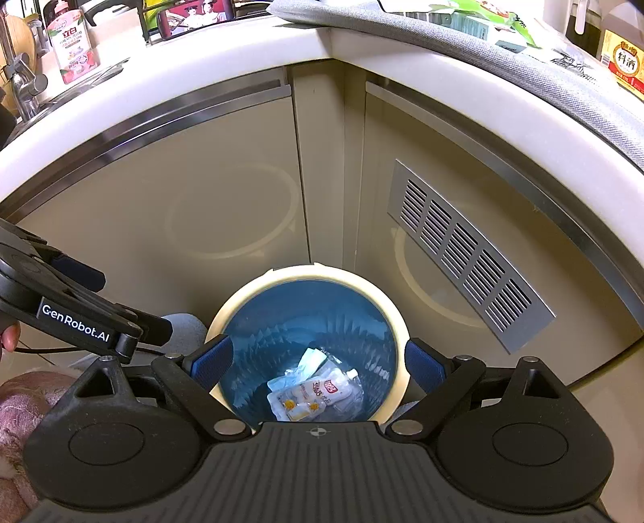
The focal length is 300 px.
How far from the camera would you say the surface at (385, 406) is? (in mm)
335 mm.

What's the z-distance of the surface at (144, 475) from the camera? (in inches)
1.5 in.

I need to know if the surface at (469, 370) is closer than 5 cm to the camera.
No.

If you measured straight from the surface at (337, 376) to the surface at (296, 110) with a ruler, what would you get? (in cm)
49.6 cm.

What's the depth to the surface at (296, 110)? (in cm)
32.3 cm.

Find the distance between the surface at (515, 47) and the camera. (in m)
0.193 m.

